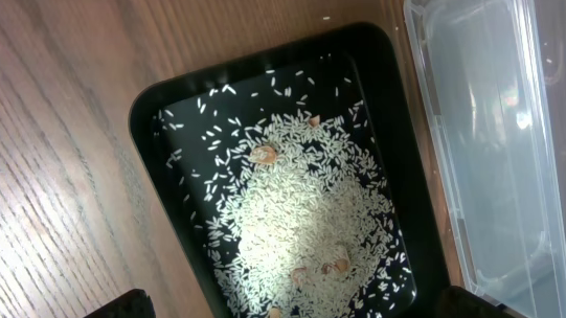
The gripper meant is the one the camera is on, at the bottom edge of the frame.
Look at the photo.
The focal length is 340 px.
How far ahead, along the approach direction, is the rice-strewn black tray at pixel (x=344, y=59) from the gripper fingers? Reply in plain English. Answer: Moving straight along its axis, the tool tip reaches the level of the rice-strewn black tray at pixel (x=344, y=59) after 224mm.
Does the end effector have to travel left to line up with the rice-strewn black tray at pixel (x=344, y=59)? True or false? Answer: False
